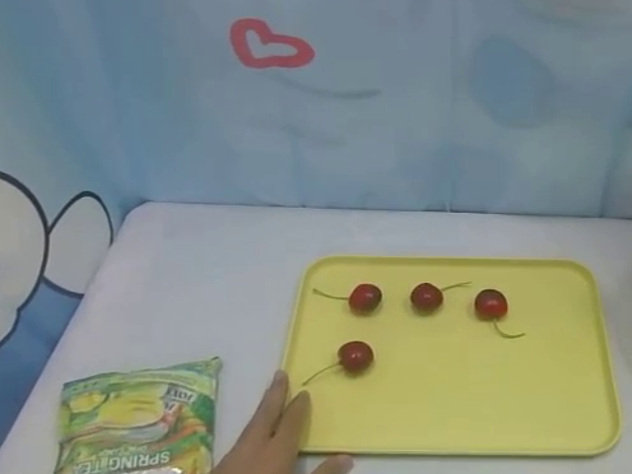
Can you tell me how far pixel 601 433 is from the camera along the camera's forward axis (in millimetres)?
530

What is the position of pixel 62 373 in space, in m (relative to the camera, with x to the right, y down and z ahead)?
(-0.227, 0.138, 0.667)

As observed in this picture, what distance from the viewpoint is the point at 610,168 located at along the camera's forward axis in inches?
24.17

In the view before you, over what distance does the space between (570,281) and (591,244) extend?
0.264 ft

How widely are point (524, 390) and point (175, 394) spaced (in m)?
0.310

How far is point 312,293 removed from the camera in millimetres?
670

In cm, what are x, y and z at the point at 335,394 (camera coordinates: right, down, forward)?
(2.0, 16.0, 59.9)

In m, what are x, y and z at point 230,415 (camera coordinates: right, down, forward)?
(-0.072, 0.175, 0.609)

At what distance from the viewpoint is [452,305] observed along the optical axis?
0.631 m

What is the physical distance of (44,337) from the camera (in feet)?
2.226

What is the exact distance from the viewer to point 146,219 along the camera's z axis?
776 millimetres

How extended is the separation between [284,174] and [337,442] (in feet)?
1.045

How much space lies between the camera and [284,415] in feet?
1.826

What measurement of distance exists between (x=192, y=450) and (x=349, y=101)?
14.47 inches

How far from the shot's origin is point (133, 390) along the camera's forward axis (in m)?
0.609

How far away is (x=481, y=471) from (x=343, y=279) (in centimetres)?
24.7

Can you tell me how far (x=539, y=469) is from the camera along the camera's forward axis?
52.4 centimetres

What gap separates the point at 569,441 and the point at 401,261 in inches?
10.24
